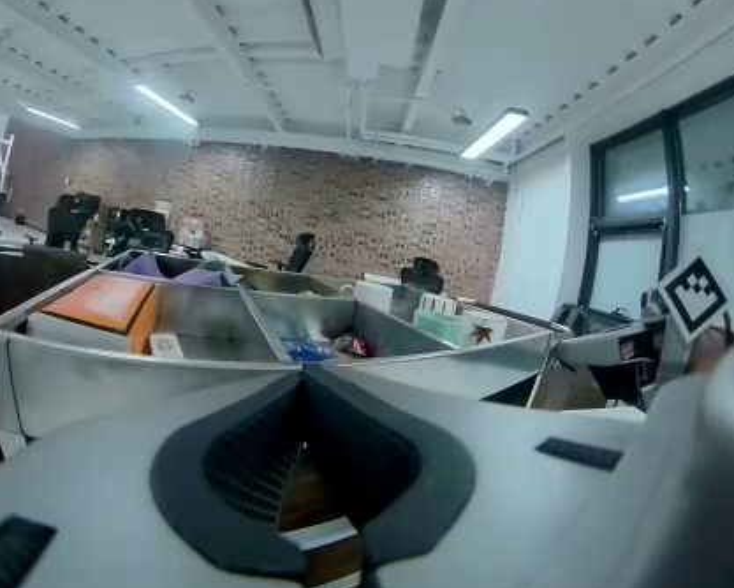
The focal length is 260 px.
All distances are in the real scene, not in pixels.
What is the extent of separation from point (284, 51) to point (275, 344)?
9.191 feet

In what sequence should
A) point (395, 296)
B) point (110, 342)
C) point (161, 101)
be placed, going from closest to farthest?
point (110, 342), point (395, 296), point (161, 101)

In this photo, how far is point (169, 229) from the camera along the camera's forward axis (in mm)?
3186

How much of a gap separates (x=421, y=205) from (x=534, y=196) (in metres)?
1.458

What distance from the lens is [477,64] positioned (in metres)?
1.791

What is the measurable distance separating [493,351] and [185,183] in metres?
4.284

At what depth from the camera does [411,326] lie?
38.2 cm

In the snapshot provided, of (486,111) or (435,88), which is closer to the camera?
(435,88)

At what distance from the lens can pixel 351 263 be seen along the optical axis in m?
3.613

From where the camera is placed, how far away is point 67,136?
96.25 inches

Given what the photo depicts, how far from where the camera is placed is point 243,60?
1757mm

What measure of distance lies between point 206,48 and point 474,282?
4.359m

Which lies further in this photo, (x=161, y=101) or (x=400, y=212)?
(x=400, y=212)

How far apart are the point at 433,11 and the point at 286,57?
143.9 cm

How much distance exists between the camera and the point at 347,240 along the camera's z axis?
3.558m

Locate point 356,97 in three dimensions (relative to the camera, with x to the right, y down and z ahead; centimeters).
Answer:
(-1.4, -195.6, 224.5)

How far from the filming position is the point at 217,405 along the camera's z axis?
7.3 centimetres

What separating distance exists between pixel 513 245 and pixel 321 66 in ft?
10.618

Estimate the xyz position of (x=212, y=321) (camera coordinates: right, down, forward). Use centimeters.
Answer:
(-21.8, 4.7, 34.2)

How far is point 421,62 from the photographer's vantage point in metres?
1.821

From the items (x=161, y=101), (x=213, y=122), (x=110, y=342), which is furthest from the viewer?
(x=213, y=122)

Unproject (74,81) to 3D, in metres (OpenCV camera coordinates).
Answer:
(-3.760, -2.718, 1.400)

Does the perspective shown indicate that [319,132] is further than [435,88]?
Yes
